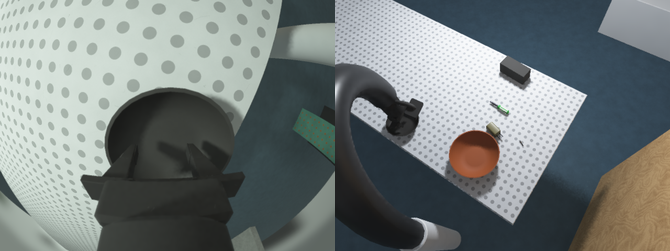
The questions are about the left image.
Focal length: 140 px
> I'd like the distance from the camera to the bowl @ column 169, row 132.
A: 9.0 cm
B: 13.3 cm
B
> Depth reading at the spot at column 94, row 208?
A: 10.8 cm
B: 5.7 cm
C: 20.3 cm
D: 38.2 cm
C
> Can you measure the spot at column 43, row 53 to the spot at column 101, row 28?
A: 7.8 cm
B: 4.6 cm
A
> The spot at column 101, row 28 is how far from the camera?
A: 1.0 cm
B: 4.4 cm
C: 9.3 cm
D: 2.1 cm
C
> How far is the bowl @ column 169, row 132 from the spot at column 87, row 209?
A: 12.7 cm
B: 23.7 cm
B
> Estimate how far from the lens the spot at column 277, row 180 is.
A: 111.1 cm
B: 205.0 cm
A
